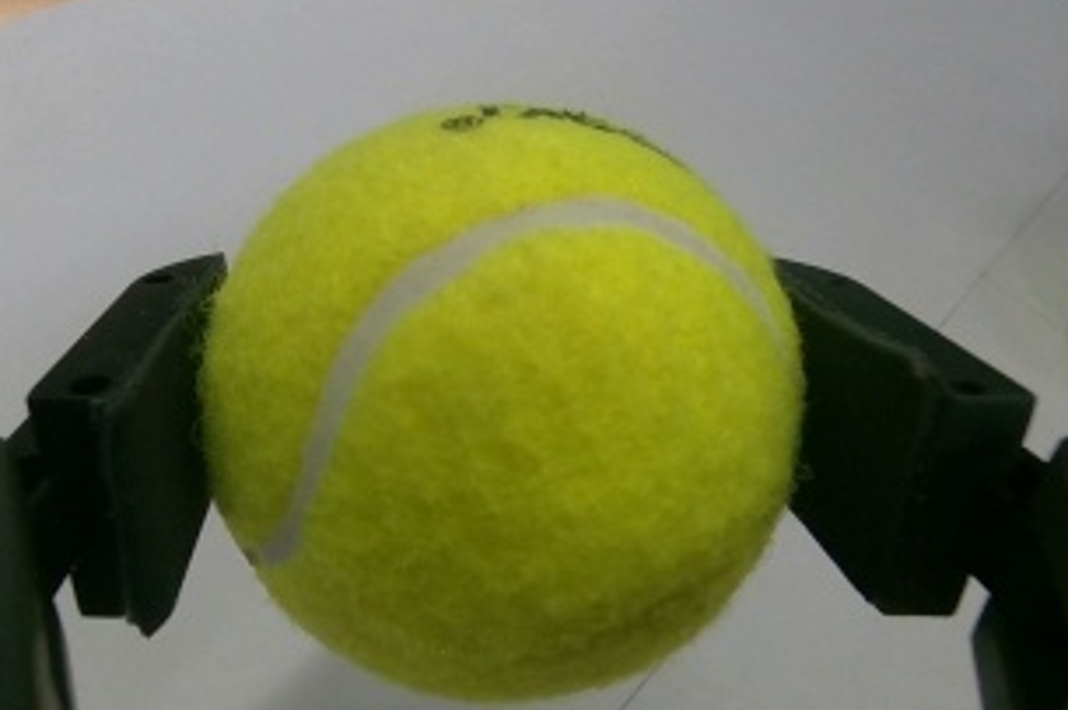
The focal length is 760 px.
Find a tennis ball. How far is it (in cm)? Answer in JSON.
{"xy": [502, 375], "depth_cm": 6.6}
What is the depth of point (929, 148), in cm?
30.9
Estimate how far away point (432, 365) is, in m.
0.07
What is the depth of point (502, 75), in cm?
29.1
